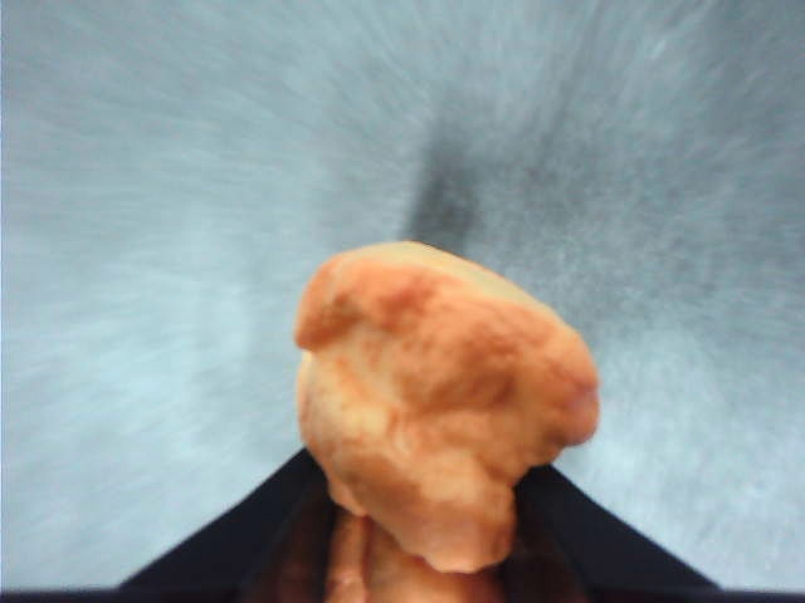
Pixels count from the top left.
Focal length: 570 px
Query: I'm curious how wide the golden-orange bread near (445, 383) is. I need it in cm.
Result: I'd put it at 4.3 cm.
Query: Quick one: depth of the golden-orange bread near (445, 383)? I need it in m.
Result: It's about 0.079 m away.
